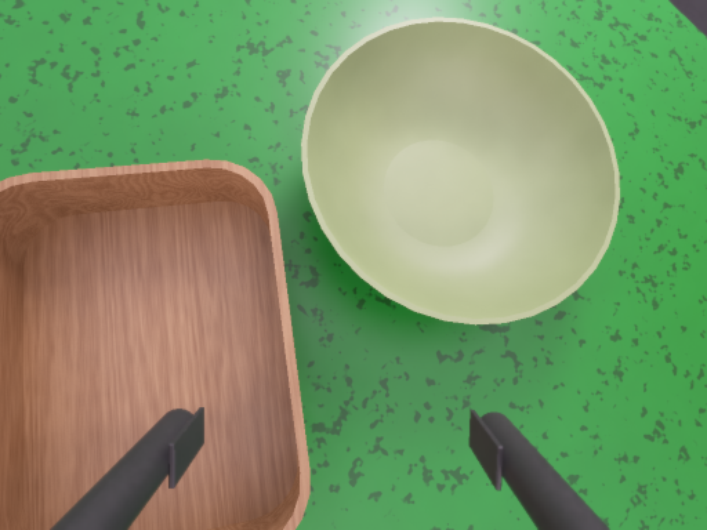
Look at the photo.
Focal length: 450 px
<question>From where the camera stands, is the bowl near column 460, row 170 or the bin near column 148, row 340 closer?</question>
<answer>the bin</answer>
<question>Along the viewing direction, how far away is point column 416, row 127? Roughly is fine.</question>
<answer>roughly 0.30 m</answer>
<question>Depth reading at point column 441, row 298? Roughly is fine.</question>
<answer>roughly 0.26 m</answer>
<question>In this photo, does point column 290, row 289 lie less than 0.2 m from the point the shot was taken from? (yes/no)</question>
<answer>no</answer>
<question>What distance separates the bowl near column 460, row 170 from the bin near column 148, row 340? Roughly is fine.</question>
<answer>roughly 0.22 m</answer>
<question>Find the depth of point column 199, row 521. Roughly is fine.</question>
<answer>roughly 0.23 m</answer>
<question>Say whether point column 260, row 458 sits closer to the lens than point column 669, row 86 does. (yes/no)</question>
<answer>yes</answer>
